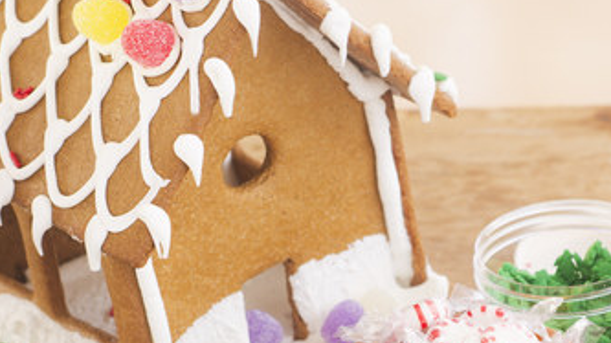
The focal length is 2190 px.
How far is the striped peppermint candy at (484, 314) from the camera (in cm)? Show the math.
Edge pixels: (461, 320), (502, 305)
Actual size ≈ 1.6 cm
Size in pixels = √((502 − 461)² + (320 − 305)²) = 44 px
Distance from the camera = focal length × actual size / size in pixels = 2190 × 1.6 / 44 = 79.6 cm
